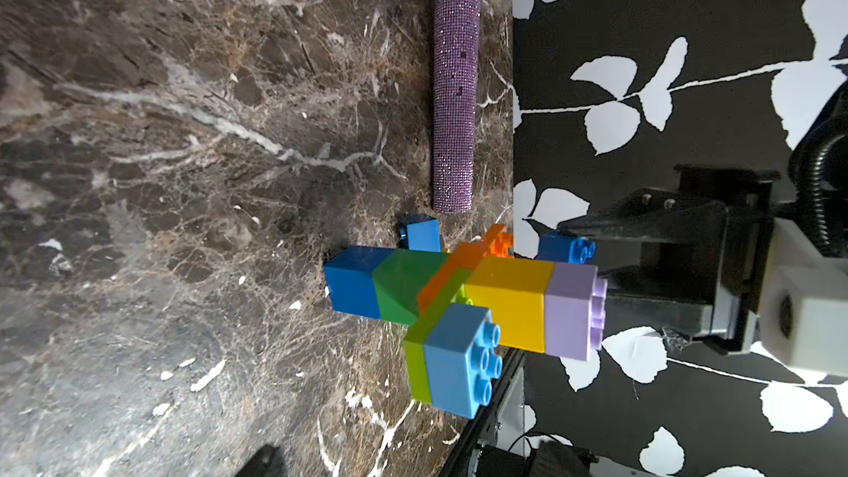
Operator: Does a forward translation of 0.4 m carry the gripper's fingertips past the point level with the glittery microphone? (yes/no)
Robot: yes
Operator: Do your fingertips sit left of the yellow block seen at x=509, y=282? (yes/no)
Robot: yes
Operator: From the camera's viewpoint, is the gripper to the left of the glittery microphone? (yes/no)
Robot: yes
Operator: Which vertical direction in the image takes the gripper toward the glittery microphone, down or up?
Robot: up
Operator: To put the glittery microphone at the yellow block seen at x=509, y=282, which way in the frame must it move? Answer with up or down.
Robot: down
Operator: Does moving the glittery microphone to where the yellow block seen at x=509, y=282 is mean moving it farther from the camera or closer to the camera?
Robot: closer
